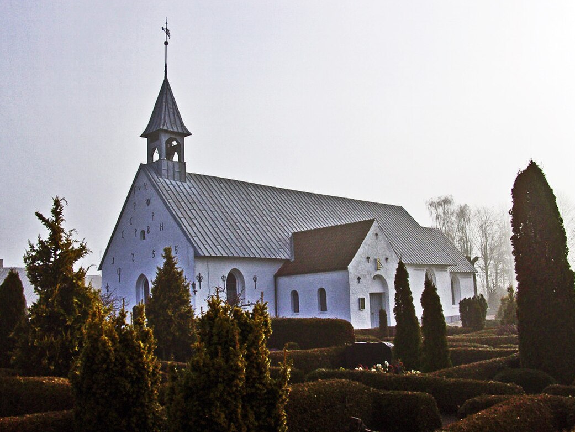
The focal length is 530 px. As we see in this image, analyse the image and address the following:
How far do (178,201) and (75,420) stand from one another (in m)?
17.2

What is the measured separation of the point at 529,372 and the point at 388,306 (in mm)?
13968

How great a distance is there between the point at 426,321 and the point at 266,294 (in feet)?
39.0

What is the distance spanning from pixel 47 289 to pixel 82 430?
4597 millimetres

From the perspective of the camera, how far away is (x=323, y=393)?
6932 mm

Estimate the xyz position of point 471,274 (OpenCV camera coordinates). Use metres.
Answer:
(11.61, 3.70, 33.42)

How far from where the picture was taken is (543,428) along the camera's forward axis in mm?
6078

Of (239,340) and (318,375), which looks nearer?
(239,340)

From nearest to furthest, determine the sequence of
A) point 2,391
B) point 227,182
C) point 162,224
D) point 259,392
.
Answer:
point 259,392
point 2,391
point 162,224
point 227,182

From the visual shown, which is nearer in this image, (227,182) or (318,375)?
(318,375)

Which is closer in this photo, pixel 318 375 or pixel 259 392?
pixel 259 392

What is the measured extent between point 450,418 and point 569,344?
117 inches

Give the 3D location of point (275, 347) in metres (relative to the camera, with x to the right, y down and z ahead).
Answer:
(-0.37, 4.00, 16.15)

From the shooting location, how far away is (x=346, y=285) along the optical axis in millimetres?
21446

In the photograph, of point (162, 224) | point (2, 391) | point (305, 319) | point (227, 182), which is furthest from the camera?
point (227, 182)

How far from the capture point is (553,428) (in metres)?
6.20

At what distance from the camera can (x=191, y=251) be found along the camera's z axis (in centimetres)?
2072

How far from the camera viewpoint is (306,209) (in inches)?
1131

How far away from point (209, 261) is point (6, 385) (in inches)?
506

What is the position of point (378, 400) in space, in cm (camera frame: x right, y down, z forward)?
(134, 272, 781)

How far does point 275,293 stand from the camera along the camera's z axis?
23.5 m

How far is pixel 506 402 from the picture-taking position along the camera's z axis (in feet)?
21.2

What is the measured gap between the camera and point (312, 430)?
663cm
